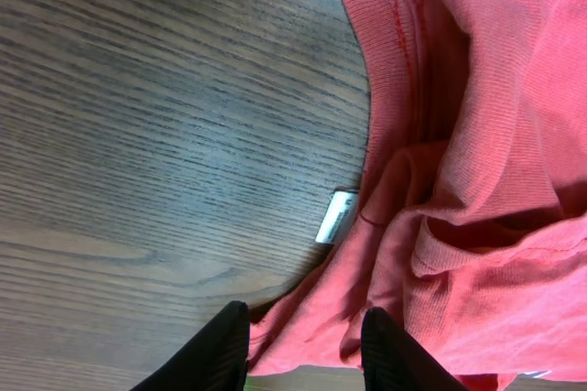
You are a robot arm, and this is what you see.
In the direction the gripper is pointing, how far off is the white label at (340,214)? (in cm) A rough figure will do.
Roughly 7 centimetres.
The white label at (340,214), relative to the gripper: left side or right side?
Right.
